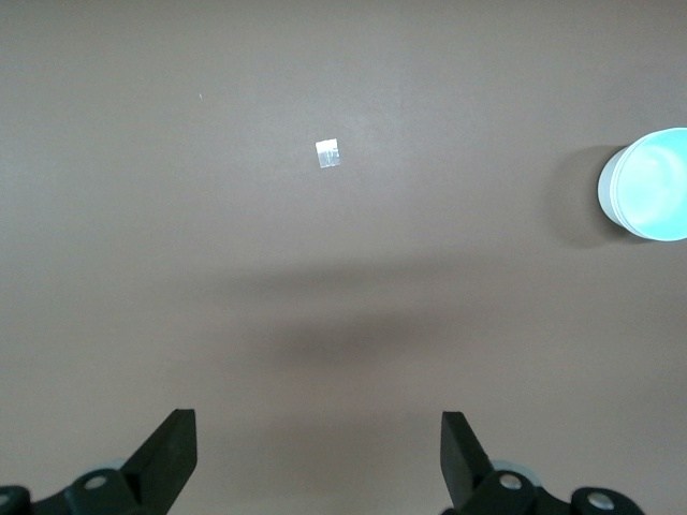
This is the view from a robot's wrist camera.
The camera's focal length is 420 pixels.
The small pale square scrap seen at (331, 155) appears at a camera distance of 48.3 cm.
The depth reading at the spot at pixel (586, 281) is 51.5 cm.
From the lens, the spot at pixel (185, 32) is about 45.8 cm away.
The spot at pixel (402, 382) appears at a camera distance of 54.2 cm.
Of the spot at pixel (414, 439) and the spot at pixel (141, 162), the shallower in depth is the spot at pixel (141, 162).
